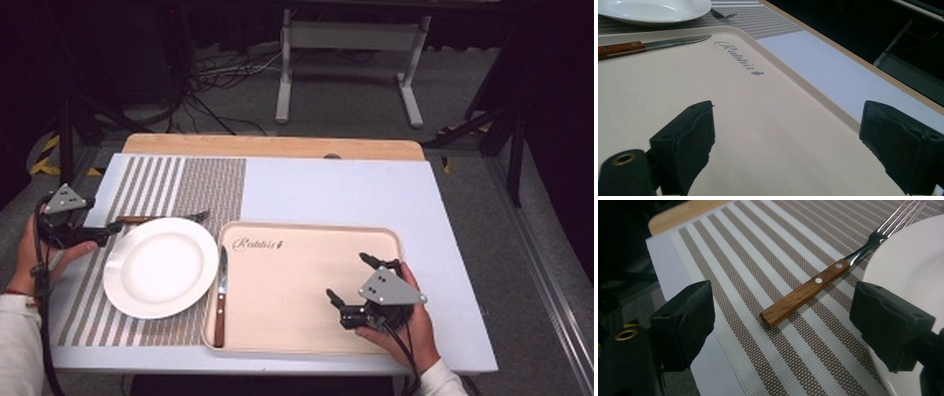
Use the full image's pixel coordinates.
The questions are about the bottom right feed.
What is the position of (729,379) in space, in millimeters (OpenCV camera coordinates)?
(-31, 62, 135)

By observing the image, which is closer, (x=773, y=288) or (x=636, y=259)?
(x=773, y=288)

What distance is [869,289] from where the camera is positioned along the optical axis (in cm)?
8.8

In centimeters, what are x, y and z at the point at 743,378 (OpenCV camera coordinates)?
(-2.1, 6.1, 13.4)

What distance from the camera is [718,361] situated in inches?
5.65

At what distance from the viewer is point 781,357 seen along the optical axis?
13.9cm

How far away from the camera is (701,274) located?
0.651 ft

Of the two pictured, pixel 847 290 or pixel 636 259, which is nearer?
pixel 847 290

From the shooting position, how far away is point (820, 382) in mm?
126

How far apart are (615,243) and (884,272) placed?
4.675 feet

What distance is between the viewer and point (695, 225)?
0.25m

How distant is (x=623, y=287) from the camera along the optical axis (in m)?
1.10

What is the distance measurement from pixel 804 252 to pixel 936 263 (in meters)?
0.11

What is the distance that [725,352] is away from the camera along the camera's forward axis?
147 millimetres

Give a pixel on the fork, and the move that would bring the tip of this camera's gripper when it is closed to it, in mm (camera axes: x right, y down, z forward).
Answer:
[827,277], offset (41, -20, 50)

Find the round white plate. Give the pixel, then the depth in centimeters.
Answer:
[912, 261], 13.7 centimeters

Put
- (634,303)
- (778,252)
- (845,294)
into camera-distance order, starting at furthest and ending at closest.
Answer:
(634,303), (778,252), (845,294)

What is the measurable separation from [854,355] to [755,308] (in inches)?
3.57

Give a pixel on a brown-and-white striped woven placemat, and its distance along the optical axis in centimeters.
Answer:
(761,253), 20.3 centimeters

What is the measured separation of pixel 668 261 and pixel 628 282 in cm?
120.2
